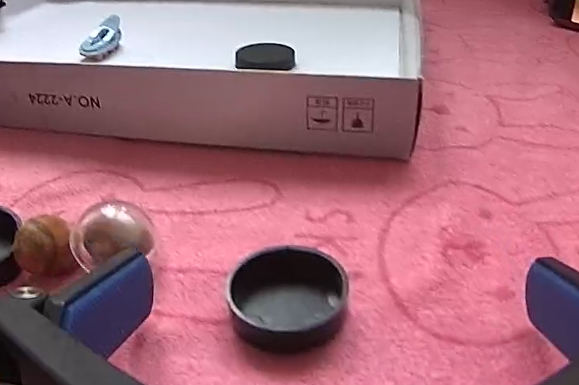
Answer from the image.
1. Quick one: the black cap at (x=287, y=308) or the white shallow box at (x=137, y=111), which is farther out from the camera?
white shallow box
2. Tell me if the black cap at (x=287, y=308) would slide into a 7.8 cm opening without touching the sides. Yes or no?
yes
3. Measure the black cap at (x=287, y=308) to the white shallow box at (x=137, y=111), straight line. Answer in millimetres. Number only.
122
